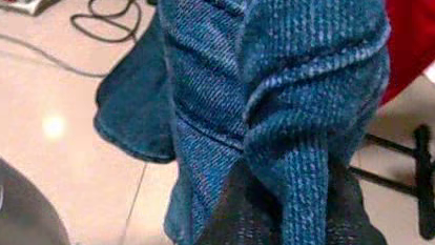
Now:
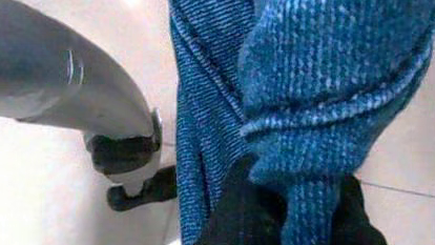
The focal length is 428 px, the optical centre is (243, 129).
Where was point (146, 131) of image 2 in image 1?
out of view
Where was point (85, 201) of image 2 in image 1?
out of view
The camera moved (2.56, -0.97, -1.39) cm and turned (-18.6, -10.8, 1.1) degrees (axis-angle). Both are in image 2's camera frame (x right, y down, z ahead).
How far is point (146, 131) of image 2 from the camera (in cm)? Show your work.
Same point in image 1: out of view, so can't triangulate
Estimated depth ≈ 57.0 cm
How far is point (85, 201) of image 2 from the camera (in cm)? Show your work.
Same point in image 1: out of view, so can't triangulate
Estimated depth ≈ 83.0 cm
